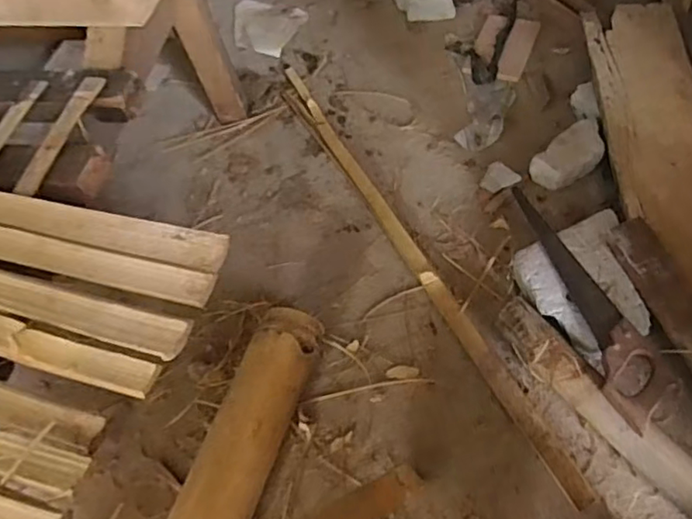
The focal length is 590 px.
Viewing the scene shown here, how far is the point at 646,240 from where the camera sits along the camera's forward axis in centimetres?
82.1

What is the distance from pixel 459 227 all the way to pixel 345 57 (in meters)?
0.54

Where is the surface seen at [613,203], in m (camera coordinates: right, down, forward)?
(0.466, -0.096, 0.966)

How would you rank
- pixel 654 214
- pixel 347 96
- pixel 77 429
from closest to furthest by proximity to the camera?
1. pixel 77 429
2. pixel 654 214
3. pixel 347 96

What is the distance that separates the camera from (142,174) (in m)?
1.25

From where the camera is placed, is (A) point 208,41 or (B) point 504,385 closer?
(B) point 504,385

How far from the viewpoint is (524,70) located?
1196mm

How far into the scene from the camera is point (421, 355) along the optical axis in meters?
0.93

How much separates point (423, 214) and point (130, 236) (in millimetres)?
523

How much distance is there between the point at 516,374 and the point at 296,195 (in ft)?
1.77

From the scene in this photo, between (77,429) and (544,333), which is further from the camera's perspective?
(544,333)

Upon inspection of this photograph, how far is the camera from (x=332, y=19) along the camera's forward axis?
56.36 inches

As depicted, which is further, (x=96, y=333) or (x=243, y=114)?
(x=243, y=114)

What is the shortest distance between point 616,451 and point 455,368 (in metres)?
0.26

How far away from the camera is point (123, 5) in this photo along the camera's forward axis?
89.4 cm

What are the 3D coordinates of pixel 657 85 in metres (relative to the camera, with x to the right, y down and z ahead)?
(0.563, -0.314, 0.979)

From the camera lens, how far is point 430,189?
1087 millimetres

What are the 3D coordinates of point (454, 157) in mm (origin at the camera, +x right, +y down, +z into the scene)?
(213, -198, 1121)

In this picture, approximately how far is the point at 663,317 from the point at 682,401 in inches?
4.71

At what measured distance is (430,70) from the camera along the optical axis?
126.7 cm

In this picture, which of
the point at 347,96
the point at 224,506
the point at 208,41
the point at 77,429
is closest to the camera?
the point at 77,429

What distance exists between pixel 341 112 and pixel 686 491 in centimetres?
92.3

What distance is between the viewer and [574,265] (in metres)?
0.86
